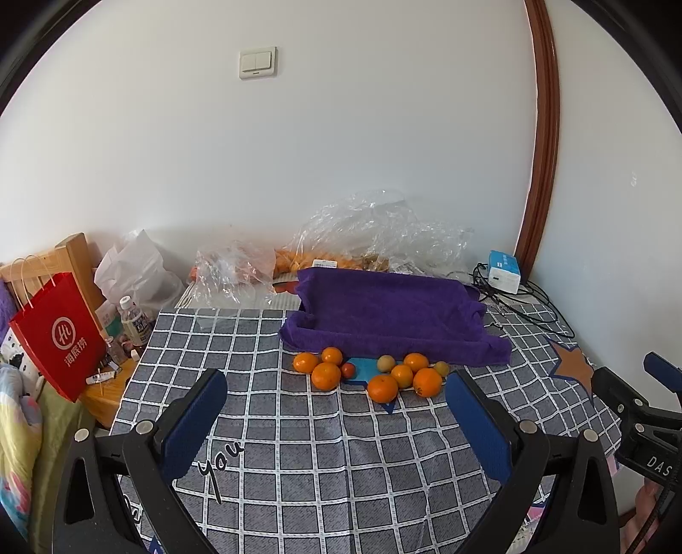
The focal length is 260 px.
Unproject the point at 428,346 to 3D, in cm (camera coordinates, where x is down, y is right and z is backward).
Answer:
(7.8, 14.2, -38.4)

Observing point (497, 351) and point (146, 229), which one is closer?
point (497, 351)

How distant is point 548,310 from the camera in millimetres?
522

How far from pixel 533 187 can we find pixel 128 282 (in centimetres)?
115.3

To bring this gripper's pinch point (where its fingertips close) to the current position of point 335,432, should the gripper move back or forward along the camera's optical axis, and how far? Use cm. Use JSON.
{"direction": "forward", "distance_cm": 15.9}

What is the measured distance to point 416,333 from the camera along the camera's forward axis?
44.6cm

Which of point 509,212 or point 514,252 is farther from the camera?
point 514,252

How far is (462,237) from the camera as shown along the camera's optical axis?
56.0 centimetres

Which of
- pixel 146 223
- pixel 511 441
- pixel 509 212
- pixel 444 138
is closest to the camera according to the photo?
pixel 511 441

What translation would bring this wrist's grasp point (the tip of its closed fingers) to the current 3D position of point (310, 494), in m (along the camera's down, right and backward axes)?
(0.179, -0.029, -0.092)

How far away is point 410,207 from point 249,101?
19.11 inches

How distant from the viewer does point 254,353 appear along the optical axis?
396mm

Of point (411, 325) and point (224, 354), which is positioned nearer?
point (224, 354)

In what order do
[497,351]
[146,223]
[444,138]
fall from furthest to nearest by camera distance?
[146,223] → [444,138] → [497,351]

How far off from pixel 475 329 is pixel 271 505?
42.2 centimetres

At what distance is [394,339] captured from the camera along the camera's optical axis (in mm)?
389

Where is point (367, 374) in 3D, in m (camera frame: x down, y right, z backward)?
(0.116, 0.045, -0.373)

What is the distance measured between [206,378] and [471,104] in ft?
2.552

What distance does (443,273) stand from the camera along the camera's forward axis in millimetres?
621

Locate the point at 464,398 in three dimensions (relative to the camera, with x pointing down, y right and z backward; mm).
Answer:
(40, 50, -88)

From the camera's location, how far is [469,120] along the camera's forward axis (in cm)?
50.9

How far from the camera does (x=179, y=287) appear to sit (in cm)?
63.2

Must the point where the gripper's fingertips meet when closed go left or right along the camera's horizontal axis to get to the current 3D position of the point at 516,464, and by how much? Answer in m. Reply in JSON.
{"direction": "right", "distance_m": 0.050}

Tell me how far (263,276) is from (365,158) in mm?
368

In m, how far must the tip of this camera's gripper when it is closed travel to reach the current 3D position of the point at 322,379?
0.223

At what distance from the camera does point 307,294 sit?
1.577 ft

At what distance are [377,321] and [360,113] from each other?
0.477 meters
